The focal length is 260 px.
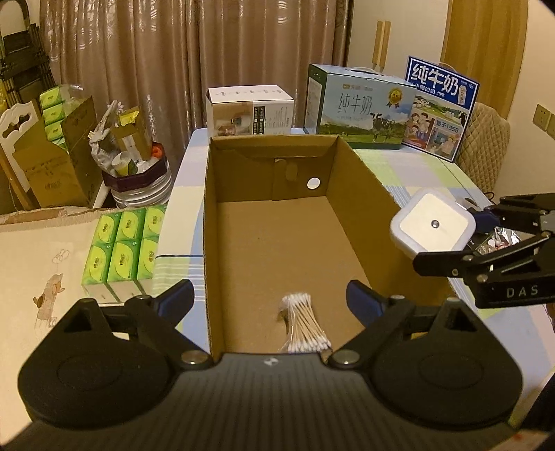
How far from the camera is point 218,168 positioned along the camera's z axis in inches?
16.05

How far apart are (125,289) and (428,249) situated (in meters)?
0.624

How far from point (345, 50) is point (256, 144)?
4.225ft

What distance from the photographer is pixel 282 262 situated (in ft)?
1.216

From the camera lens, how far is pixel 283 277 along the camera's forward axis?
1.154 feet

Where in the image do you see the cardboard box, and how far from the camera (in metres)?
[278,222], 0.432 metres

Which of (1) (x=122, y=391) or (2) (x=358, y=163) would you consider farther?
(2) (x=358, y=163)

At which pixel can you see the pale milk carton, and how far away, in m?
[361,108], 0.570 m

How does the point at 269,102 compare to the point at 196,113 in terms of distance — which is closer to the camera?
the point at 269,102

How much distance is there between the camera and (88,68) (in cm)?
106.4

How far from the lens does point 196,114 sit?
55.51 inches

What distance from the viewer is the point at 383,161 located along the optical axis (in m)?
0.621

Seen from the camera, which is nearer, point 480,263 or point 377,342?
point 377,342

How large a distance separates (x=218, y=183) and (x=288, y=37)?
123.8cm

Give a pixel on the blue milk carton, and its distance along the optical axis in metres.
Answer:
(441, 108), 0.585 metres

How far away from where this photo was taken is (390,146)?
669mm

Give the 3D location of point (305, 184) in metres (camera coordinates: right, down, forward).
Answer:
(0.062, -0.065, 0.460)

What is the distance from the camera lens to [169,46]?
1.144 m

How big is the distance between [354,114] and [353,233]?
349mm

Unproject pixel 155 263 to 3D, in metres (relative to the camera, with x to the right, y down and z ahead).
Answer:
(-0.173, 0.065, 0.357)
